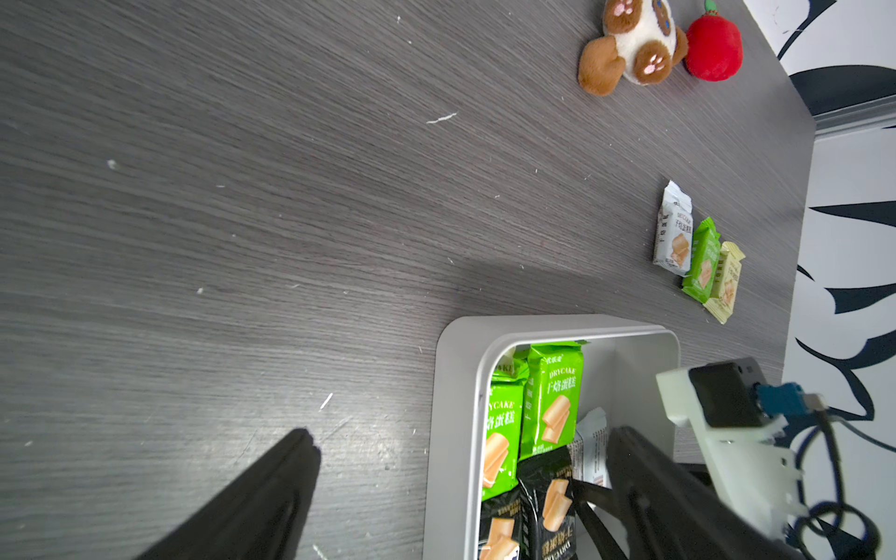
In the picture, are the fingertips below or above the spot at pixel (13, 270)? below
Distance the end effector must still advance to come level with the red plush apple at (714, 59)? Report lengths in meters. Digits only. 0.314
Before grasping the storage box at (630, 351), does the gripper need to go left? no
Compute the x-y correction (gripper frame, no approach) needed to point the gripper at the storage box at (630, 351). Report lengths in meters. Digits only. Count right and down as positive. (0.160, 0.098)
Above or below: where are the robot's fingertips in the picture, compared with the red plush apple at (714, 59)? below
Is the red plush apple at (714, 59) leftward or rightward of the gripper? right
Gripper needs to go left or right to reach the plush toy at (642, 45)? right
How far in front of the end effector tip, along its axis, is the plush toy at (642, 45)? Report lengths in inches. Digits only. 9.4
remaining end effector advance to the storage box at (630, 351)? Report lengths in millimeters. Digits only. 158
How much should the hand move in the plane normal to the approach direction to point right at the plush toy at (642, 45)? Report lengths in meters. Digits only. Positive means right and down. (0.153, -0.127)
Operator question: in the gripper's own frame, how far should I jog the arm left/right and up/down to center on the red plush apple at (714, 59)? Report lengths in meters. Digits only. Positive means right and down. (0.269, -0.126)
